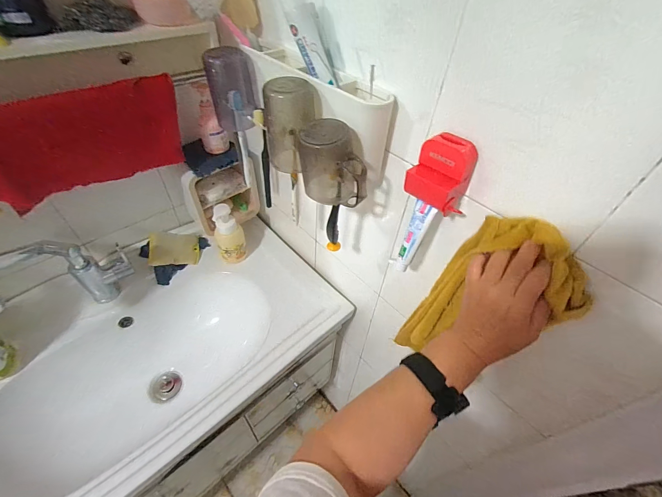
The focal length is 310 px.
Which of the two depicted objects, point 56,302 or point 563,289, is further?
point 56,302

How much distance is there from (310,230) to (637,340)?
582 millimetres

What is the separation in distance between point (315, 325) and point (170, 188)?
47.2 centimetres

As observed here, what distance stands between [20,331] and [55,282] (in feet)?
0.37

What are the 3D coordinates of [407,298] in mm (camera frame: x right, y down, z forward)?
(148, 98, 607)

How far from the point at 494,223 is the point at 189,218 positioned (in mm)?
727

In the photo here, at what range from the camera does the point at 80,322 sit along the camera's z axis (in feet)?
2.18

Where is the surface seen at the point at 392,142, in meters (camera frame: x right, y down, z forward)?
(0.085, -0.146, 0.430)

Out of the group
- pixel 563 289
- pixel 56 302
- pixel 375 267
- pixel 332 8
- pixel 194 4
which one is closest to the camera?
pixel 563 289

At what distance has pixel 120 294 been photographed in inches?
27.70

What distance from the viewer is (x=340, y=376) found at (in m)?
1.01

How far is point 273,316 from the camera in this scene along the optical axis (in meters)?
0.73

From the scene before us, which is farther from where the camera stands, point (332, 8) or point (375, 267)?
point (375, 267)

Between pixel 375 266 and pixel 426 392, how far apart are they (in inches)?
11.69

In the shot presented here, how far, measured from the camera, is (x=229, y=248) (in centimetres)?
76.2

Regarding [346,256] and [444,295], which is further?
[346,256]

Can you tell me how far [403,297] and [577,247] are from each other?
0.33m

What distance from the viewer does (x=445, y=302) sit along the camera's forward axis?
0.45m

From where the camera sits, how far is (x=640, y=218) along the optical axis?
10.53 inches

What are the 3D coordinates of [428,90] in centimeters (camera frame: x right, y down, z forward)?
(11.1, -18.0, 35.6)

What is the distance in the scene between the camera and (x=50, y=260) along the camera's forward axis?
0.67m

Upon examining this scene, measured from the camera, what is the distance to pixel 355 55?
40.6 centimetres

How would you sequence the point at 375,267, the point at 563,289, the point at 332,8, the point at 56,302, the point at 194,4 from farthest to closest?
the point at 56,302 → the point at 375,267 → the point at 194,4 → the point at 332,8 → the point at 563,289
